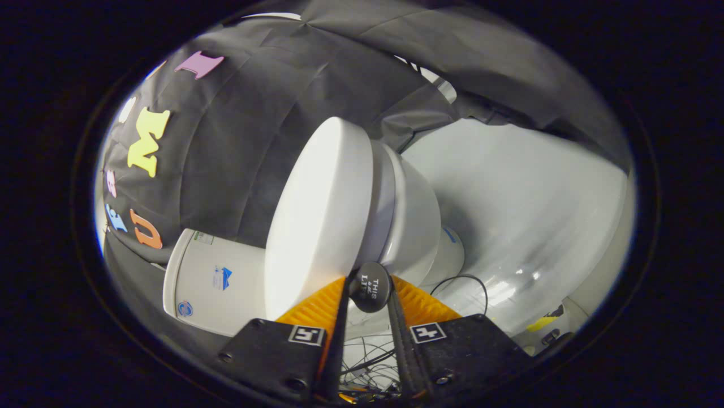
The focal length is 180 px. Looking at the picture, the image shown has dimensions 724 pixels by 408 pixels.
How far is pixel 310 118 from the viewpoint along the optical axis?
2.410ft

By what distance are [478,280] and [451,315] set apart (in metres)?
0.403

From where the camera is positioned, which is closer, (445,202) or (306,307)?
(306,307)

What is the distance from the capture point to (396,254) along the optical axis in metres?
0.171

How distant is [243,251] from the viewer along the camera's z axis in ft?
1.533

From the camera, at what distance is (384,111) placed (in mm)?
769

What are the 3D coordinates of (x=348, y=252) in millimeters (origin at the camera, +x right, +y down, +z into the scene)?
(-16, 44, 149)

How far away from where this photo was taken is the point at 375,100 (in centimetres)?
71.8

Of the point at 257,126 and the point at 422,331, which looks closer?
the point at 422,331

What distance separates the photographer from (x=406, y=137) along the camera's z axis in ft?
2.838

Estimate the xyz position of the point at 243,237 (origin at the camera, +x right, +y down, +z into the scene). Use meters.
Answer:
(-0.790, 0.227, 0.952)

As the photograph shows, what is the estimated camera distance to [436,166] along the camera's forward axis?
69.0 centimetres

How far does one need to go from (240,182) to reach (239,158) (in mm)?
147

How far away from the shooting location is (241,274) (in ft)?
1.274

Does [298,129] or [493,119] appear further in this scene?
[298,129]

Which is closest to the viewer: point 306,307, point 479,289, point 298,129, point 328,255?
point 306,307

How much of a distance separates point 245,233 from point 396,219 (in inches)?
44.15

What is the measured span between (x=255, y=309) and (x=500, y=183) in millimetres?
781

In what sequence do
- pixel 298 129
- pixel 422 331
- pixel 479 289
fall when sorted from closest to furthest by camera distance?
pixel 422 331
pixel 479 289
pixel 298 129

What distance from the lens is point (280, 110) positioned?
0.650 meters

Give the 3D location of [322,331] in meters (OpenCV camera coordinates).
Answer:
(-0.021, 0.069, 0.065)

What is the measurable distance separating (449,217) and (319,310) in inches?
21.29

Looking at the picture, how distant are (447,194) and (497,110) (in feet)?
1.459
